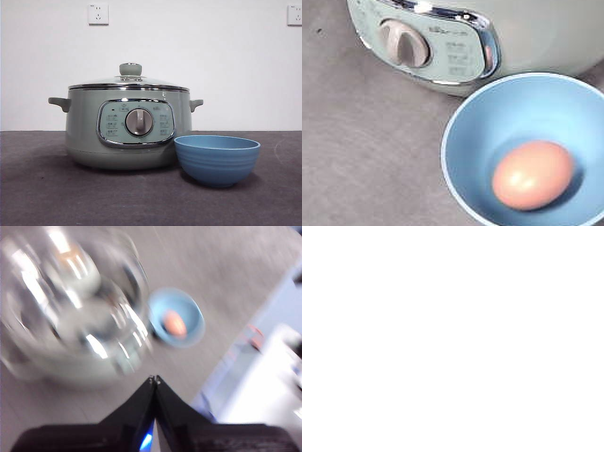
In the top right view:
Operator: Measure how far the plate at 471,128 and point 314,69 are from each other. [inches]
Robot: roughly 6.9 inches
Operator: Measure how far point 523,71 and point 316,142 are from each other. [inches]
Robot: roughly 7.0 inches
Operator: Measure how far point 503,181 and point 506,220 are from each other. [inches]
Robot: roughly 1.0 inches
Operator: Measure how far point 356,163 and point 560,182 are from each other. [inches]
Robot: roughly 6.3 inches
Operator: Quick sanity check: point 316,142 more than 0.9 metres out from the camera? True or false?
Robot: false
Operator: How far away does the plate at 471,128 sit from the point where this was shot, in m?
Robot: About 0.369 metres.
